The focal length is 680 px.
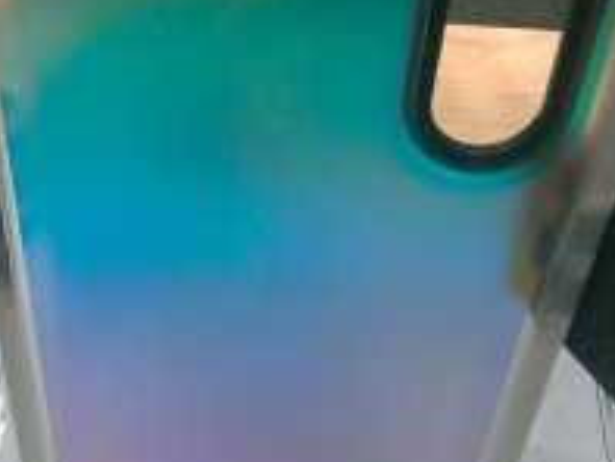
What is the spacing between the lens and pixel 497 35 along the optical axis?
0.282 meters

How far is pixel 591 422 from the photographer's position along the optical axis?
192 millimetres

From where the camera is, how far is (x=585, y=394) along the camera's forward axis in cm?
19.7

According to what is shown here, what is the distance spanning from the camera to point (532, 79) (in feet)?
0.883

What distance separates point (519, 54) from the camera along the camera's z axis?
0.276 metres

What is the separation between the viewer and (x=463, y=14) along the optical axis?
1242mm
